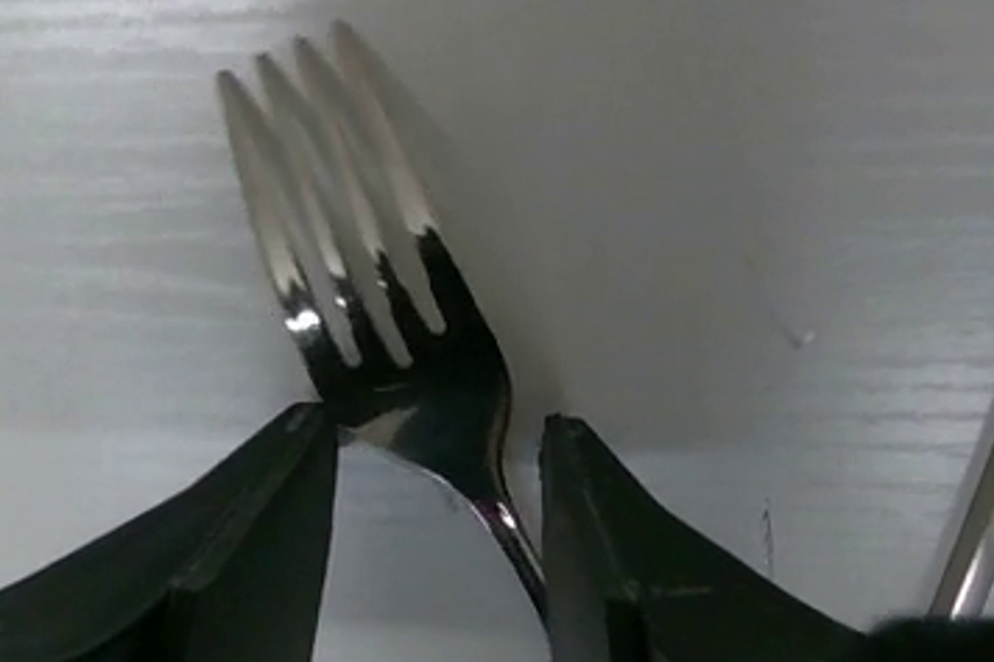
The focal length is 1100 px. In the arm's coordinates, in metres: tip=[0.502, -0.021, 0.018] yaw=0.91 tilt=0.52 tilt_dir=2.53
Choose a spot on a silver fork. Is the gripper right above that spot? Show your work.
Silver fork: at (383, 322)
Spot straight below the gripper: (429, 434)
Error right in the picture ≈ -0.006 m
Error up in the picture ≈ 0.017 m
Picture right, in the arm's axes = (cos(yaw), sin(yaw)) = (cos(0.91), sin(0.91)) = (0.614, 0.790)
Picture up, in the arm's axes = (-sin(yaw), cos(yaw)) = (-0.790, 0.614)
Move = error right * picture right + error up * picture up = -0.006 * (0.614, 0.790) + 0.017 * (-0.790, 0.614) = (-0.017, 0.006) m
Goal = tip + move = (0.502, -0.021) + (-0.017, 0.006) = (0.485, -0.015) m
Distance to move = sqrt((-0.017)^2 + 0.006^2) = 0.018 m
Lined up (within 0.02 m)? 0.018 < 0.02, so yes
